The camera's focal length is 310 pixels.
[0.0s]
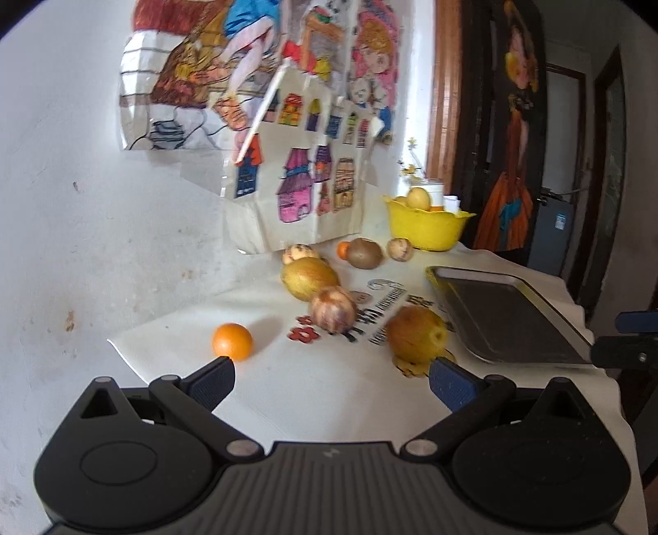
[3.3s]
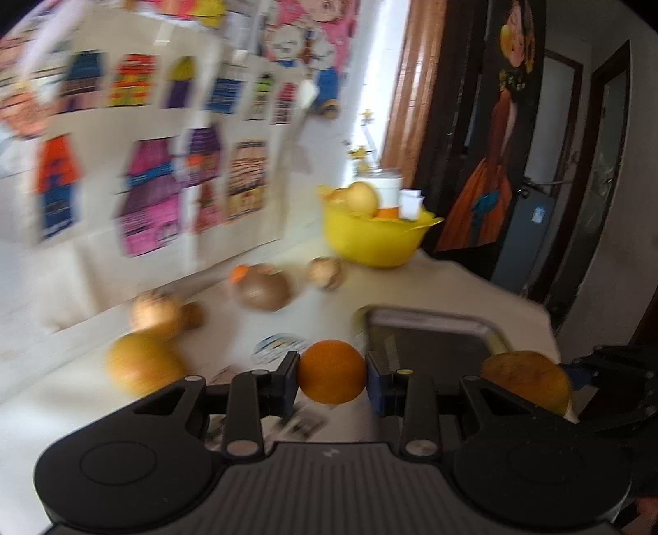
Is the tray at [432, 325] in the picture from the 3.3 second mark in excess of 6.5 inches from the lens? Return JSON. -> {"answer": true}
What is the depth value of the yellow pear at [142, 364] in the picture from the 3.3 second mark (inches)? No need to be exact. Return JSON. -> {"answer_in": 7}
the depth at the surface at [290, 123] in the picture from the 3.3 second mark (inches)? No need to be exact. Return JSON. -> {"answer_in": 15}
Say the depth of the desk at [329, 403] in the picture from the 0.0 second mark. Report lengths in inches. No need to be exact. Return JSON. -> {"answer_in": 9}
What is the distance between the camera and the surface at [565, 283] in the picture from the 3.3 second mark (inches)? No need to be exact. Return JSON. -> {"answer_in": 69}
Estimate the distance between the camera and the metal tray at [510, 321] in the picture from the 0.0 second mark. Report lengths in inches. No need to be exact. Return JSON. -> {"answer_in": 15}
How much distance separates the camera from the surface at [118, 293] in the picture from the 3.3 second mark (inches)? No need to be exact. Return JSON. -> {"answer_in": 9}
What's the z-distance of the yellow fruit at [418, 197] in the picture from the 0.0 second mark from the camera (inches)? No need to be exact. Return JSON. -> {"answer_in": 23}
